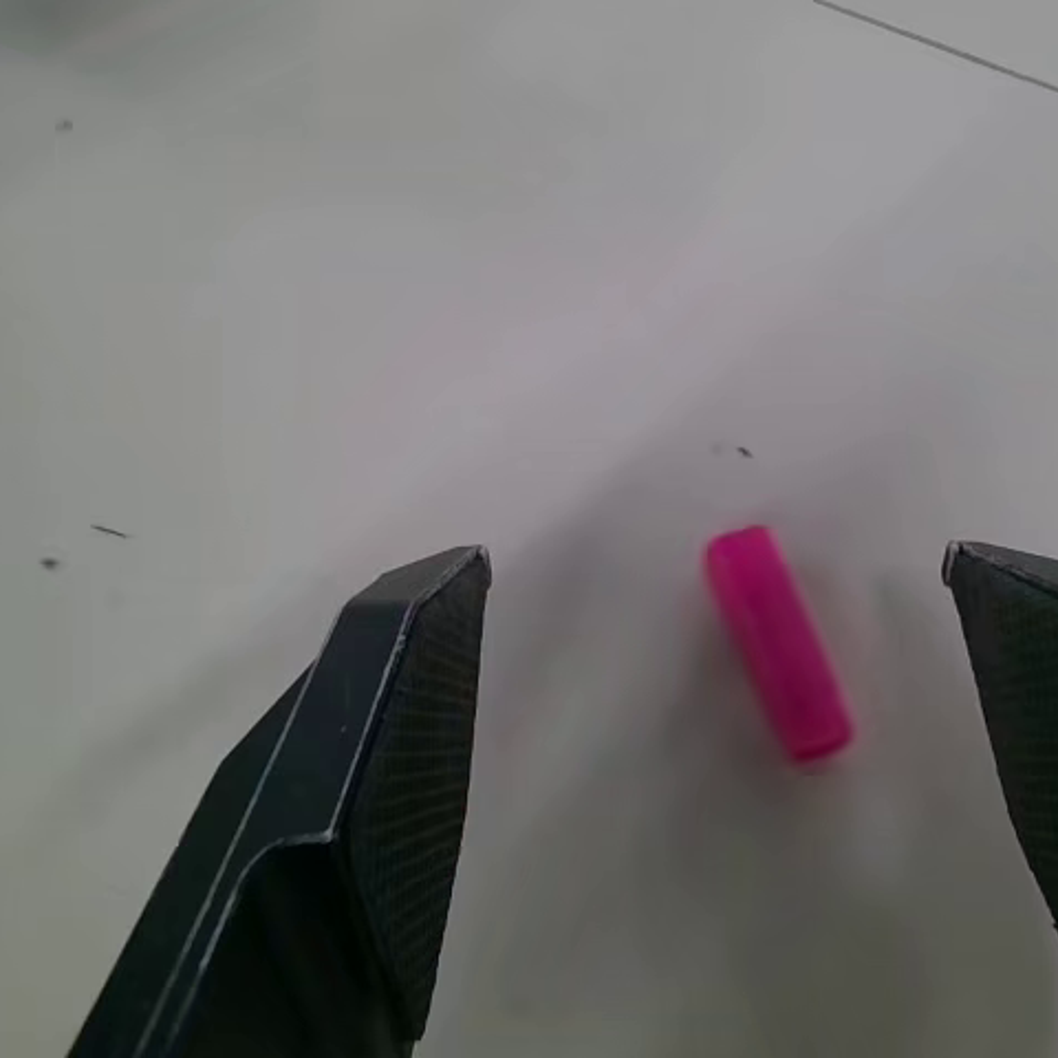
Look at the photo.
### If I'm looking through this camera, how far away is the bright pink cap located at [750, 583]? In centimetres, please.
The depth is 11.4 centimetres.

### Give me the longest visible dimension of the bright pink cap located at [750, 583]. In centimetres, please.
3.1 centimetres, roughly.

